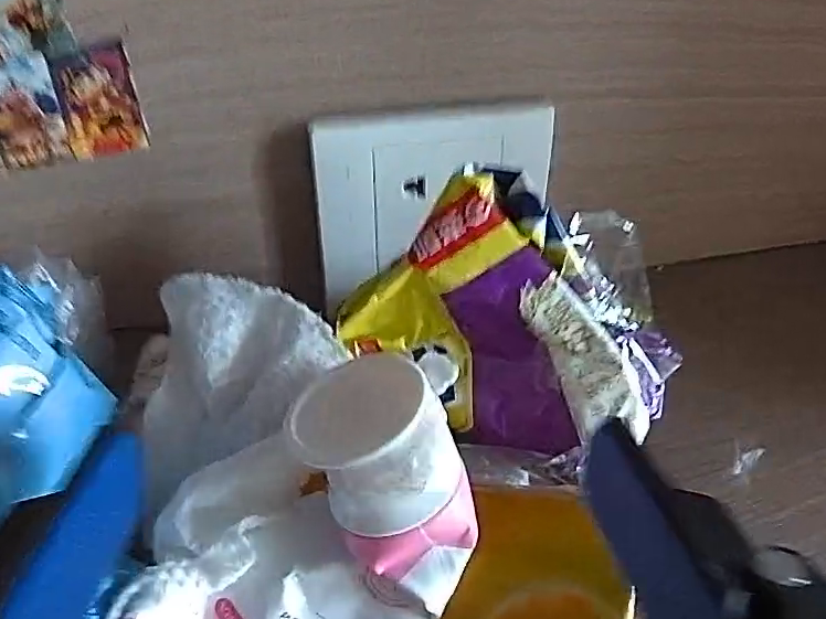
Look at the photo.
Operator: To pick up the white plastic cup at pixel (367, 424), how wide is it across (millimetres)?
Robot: 26 millimetres
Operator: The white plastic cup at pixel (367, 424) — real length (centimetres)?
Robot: 3.7 centimetres
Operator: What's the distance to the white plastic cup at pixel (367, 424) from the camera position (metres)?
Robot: 0.127 metres
